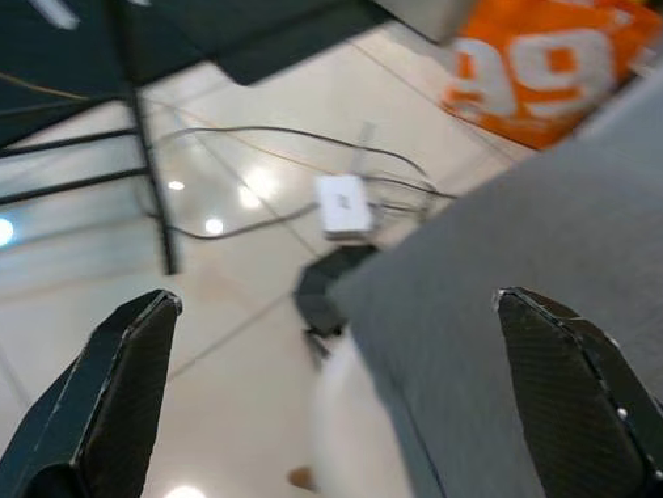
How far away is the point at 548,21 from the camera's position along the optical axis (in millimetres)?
1022

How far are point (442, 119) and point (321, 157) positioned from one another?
0.31 metres

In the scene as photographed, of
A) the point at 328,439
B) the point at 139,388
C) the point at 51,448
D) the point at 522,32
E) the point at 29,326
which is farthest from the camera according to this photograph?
the point at 522,32

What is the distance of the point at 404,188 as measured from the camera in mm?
1105

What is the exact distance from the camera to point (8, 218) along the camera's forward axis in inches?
36.82

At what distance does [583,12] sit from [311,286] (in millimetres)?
701

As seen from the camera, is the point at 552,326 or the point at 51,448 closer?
the point at 51,448

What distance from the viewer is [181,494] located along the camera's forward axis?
752mm

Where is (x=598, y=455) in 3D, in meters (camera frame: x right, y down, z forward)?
(0.038, 0.030, 0.078)

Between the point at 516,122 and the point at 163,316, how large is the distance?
119.0 cm

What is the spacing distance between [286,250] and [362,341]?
0.53 m

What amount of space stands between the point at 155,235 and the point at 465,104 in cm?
73.4

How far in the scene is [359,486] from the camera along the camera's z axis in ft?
1.36

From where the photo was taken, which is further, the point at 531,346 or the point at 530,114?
the point at 530,114

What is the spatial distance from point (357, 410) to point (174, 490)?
45.0cm

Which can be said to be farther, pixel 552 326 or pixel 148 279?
pixel 148 279

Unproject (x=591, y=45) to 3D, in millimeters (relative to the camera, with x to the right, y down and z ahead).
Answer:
(474, -372, 995)

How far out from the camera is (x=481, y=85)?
1157 mm

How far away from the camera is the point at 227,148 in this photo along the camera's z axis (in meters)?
1.10

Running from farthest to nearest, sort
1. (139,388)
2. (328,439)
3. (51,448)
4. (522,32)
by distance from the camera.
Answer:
(522,32), (328,439), (139,388), (51,448)

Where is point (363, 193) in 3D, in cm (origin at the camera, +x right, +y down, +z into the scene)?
(6.1, -10.8, 103.8)

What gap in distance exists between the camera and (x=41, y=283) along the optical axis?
0.88 meters

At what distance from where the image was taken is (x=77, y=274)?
0.90 meters
